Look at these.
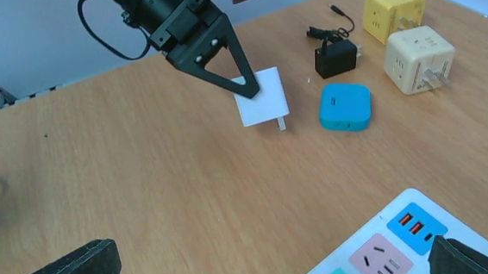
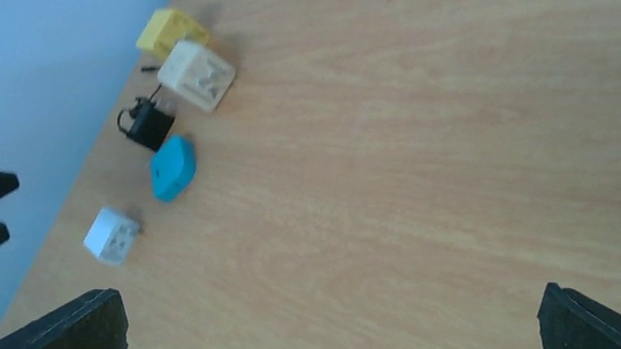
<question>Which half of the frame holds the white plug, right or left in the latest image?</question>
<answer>left</answer>
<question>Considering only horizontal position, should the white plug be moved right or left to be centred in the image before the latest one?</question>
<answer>left</answer>
